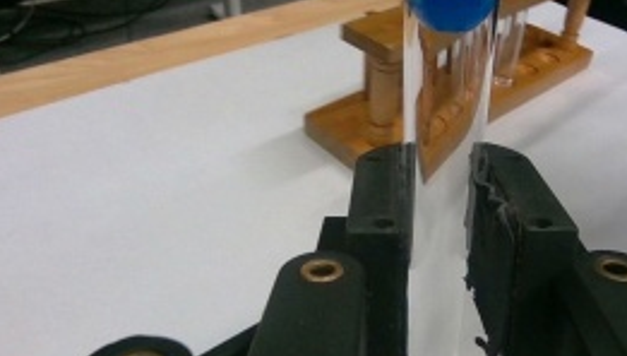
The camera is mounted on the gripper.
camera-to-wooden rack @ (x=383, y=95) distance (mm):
276
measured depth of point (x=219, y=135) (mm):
333
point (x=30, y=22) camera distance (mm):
1896
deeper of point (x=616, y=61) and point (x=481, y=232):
point (x=616, y=61)
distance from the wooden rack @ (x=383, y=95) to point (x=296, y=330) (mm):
227
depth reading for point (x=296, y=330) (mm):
62
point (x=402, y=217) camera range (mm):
80
